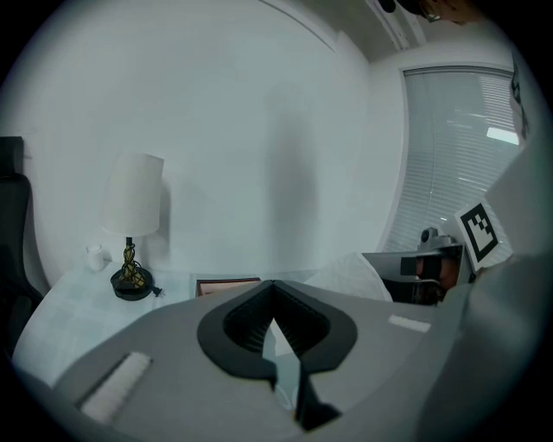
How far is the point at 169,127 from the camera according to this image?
270 millimetres

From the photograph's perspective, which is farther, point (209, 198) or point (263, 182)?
point (263, 182)

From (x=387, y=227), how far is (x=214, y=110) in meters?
0.88

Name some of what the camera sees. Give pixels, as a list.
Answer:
- box (227, 284)
- tissue (352, 274)

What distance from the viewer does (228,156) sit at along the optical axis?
1.274 ft

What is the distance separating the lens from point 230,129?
1.184 feet

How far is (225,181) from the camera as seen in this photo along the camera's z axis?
0.41 metres

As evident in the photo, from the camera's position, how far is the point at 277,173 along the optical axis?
1.616 feet

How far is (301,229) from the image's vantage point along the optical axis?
64.2cm

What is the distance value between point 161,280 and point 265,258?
42.5cm

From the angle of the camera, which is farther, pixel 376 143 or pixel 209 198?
pixel 376 143

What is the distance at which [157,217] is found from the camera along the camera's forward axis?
0.857 feet

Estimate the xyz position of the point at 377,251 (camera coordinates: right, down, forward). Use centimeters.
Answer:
(52.5, 16.4, 56.6)

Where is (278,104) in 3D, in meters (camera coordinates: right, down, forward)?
(0.011, -0.446, 0.402)

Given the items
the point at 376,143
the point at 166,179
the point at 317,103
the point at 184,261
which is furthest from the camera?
the point at 376,143

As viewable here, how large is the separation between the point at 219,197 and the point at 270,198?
19.3cm

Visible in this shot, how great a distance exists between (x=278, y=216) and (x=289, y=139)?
31.9 centimetres

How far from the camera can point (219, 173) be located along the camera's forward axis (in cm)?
39.2
